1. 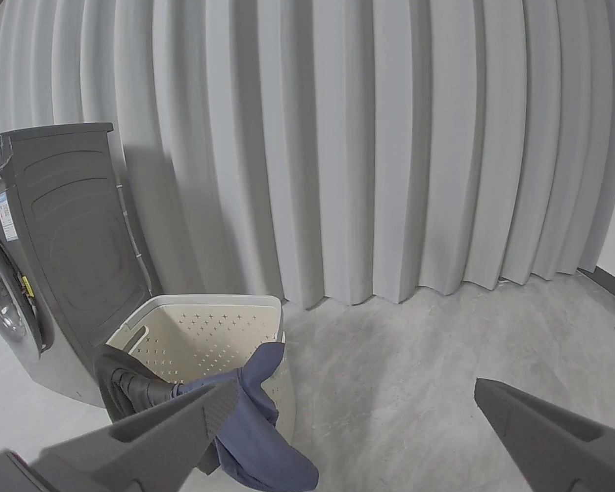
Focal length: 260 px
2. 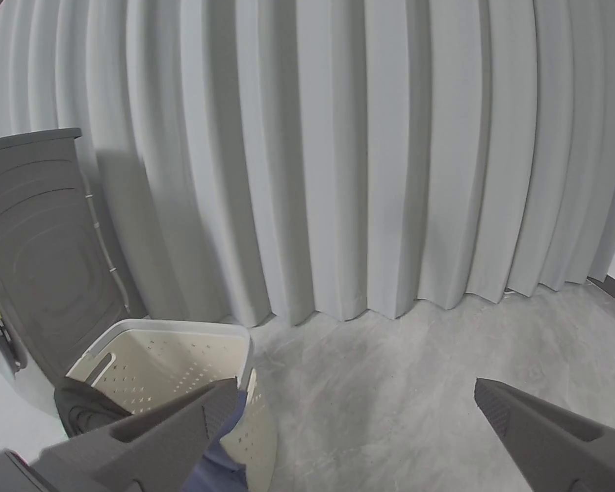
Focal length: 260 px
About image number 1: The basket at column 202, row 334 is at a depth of 65.6 centimeters.
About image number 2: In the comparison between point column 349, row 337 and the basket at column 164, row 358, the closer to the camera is the basket at column 164, row 358.
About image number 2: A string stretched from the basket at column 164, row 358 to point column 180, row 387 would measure 10.9 centimeters.
